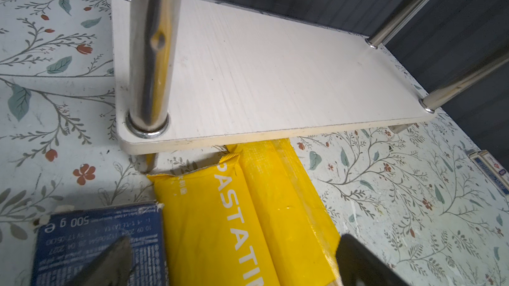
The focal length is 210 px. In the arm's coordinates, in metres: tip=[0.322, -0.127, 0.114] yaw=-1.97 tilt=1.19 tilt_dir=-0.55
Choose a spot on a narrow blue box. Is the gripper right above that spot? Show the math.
Narrow blue box: at (96, 231)
Going straight down, the gripper lands at: (198, 268)
Offset right in the picture ~ -0.069 m
Offset up in the picture ~ 0.014 m
Picture right, in the arm's axes = (cos(yaw), sin(yaw)) = (cos(-1.97), sin(-1.97)) = (-0.389, -0.921)
Picture up, in the arm's axes = (-sin(yaw), cos(yaw)) = (0.921, -0.389)
Move = offset right * picture right + offset up * picture up = -0.069 * (-0.389, -0.921) + 0.014 * (0.921, -0.389) = (0.040, 0.058) m
Goal = tip + move = (0.322, -0.127) + (0.040, 0.058) = (0.362, -0.069) m
Distance to move = sqrt(0.040**2 + 0.058**2) = 0.070 m
Lined up (within 0.02 m)? 0.070 >= 0.02, so no
